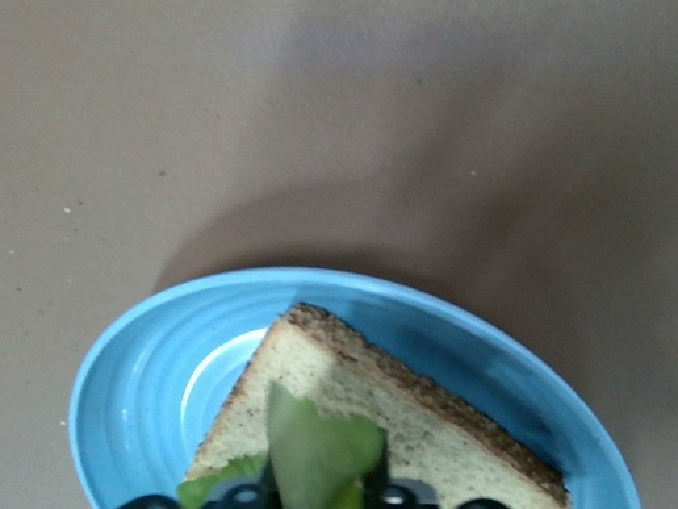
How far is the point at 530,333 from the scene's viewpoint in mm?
150

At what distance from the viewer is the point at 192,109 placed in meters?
0.151

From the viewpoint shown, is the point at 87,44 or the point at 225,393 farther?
the point at 225,393

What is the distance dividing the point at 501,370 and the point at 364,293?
4.7 centimetres

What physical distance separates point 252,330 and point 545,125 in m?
0.108

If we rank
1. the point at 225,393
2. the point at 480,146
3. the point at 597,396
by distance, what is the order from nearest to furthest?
the point at 480,146 → the point at 597,396 → the point at 225,393

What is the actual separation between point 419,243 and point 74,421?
5.65 inches

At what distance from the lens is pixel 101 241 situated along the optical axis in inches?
7.11

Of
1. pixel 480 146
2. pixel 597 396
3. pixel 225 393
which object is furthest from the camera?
pixel 225 393

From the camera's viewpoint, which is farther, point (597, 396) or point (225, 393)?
point (225, 393)

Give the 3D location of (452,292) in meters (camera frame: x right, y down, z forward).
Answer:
(0.034, 0.012, 0.152)

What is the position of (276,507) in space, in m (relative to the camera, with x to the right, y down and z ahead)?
(-0.015, 0.062, 0.124)

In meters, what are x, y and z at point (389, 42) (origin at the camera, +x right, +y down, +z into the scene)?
(0.013, -0.053, 0.129)

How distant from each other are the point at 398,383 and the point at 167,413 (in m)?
0.098

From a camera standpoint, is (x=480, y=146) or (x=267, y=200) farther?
(x=267, y=200)

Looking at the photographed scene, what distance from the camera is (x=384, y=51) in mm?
130

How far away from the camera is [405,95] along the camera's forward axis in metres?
0.133

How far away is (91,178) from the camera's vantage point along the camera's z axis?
171 mm

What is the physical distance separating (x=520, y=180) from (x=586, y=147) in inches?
0.70

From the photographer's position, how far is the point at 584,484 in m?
0.154

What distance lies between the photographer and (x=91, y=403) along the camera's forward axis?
187 millimetres

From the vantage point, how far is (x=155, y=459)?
206 millimetres

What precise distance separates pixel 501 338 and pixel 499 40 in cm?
7.7
